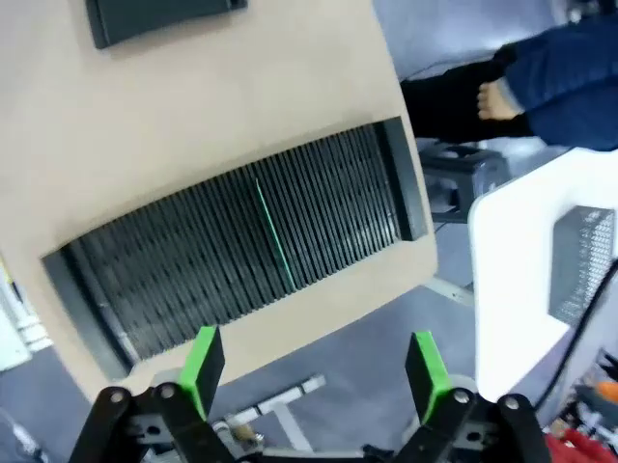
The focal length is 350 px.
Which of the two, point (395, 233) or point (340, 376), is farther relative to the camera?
point (340, 376)

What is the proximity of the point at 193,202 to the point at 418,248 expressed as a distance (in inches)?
14.23

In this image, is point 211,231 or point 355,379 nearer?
point 211,231

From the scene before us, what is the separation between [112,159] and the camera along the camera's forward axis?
13.93 inches

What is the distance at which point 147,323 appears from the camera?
38.4 cm

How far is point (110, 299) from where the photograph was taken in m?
0.36

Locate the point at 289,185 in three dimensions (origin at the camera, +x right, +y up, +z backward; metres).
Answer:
(-0.023, 0.068, -0.422)

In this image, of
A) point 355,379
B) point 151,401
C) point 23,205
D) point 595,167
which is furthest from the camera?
point 355,379

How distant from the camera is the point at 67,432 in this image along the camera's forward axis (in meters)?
1.20

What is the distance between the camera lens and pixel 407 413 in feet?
6.74

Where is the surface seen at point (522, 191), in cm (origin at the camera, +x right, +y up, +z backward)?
(47.7, 11.0, -65.8)

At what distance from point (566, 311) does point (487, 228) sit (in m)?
0.43

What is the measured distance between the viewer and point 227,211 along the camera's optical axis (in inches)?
15.72

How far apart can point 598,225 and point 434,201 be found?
1.06m

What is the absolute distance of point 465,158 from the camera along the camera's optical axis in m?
1.30

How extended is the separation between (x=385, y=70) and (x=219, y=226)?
332mm

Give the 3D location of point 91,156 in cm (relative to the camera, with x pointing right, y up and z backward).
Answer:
(-25.5, 9.9, -34.3)

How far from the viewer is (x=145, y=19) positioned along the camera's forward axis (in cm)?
32.9

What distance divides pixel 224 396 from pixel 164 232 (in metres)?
1.38

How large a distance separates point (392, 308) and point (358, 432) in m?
0.87

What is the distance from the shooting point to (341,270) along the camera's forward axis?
49.8 cm

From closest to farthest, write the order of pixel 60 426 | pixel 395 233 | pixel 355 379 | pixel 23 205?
pixel 23 205
pixel 395 233
pixel 60 426
pixel 355 379

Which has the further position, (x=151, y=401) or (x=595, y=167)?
(x=595, y=167)
